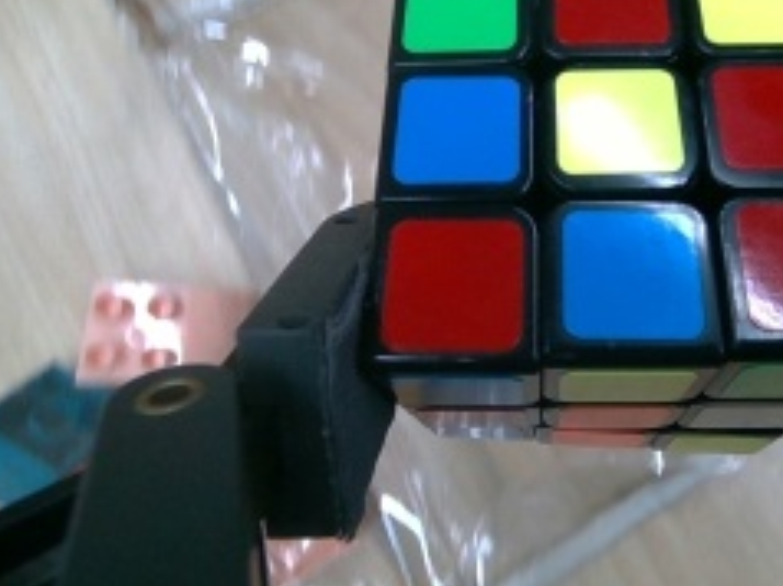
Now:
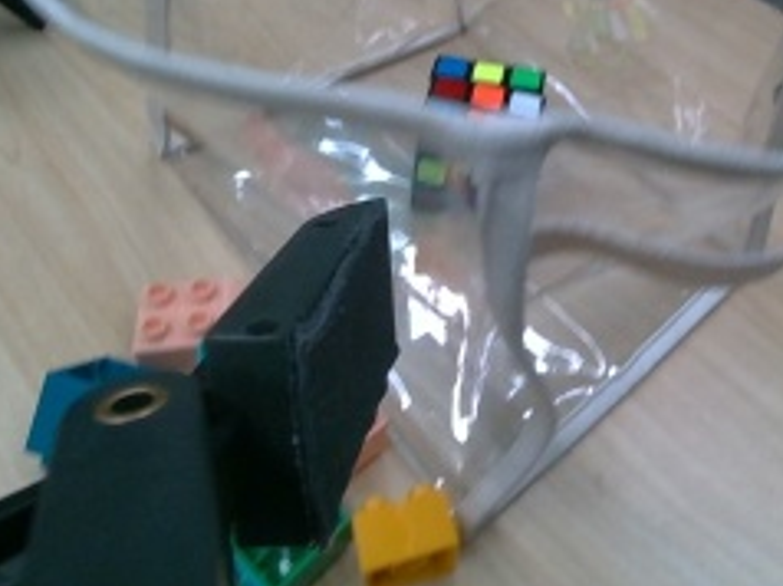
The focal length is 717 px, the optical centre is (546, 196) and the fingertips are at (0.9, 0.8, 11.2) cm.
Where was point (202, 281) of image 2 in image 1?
[161, 293]
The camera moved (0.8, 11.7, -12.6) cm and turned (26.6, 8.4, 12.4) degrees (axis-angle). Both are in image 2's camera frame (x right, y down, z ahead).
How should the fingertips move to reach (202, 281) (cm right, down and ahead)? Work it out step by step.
Match in image 1: (161, 293)
Lens distortion: small
Corrected for the turn = (161, 293) rotated by (-26.6, -8.4, -12.4) degrees = (-25, 858)
Disparity in y = 858 - 281 = 577 px
Pixels from centre = 858 - 196 = 662 px
Depth = (focal length · move down - pixels from centre · move ahead) / disparity = (717 · 11.7 - 662 · (-12.6)) / 577 = (8388.9 - (-8341.2)) / 577 = 16730.1 / 577 = 29.0 cm
Right of the camera = (x - centre x) · depth / focal length = (202 - 546) · 29.0 / 717 = -13.9 cm
Down from the camera = (y - centre y) · depth / focal length = (281 - 196) · 29.0 / 717 = 3.4 cm
From the fingertips = (right, down, depth) - fingertips = (-13.9, 3.4, 29.0) - (0.9, 0.8, 11.2) = (-14.8, 2.6, 17.8) cm
Between the fingers? no
